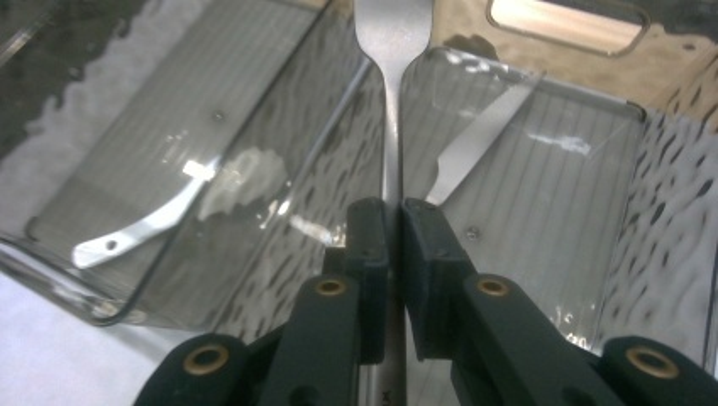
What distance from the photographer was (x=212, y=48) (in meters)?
0.287

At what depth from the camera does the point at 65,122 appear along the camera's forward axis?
237 mm

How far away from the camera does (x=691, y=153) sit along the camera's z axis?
0.176 metres

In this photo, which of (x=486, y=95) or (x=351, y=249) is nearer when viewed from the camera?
(x=351, y=249)

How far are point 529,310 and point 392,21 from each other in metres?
0.094

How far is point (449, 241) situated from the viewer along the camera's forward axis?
0.079m

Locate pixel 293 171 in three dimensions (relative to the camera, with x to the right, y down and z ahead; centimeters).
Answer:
(-4.0, -1.9, 22.9)

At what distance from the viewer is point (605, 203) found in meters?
0.215

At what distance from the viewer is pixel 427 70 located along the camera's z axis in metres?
0.262

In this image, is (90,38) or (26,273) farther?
(90,38)

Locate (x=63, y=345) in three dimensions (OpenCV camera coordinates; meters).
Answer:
(-0.170, 0.082, 0.210)

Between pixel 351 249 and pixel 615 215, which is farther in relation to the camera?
pixel 615 215

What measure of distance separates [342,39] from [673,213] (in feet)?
0.637

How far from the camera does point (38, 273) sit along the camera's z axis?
0.497 ft

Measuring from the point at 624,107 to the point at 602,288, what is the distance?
123mm

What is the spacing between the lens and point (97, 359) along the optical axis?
0.674ft

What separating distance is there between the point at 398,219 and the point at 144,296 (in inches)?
4.39
